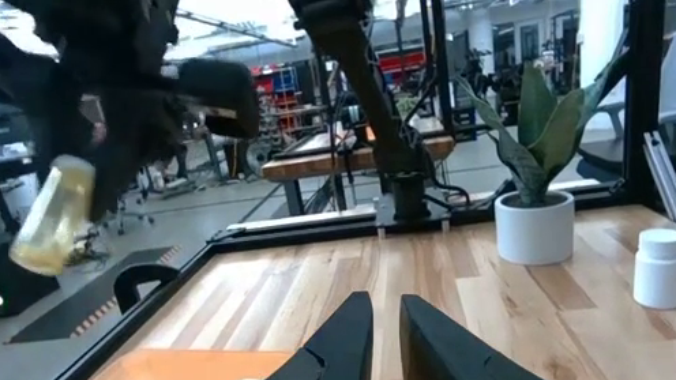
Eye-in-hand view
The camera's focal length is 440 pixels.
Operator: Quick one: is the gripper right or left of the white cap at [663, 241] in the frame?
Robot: Left.
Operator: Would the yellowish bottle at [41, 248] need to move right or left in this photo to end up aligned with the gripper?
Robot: Right.
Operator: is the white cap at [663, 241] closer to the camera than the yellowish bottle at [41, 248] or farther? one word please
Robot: Farther.
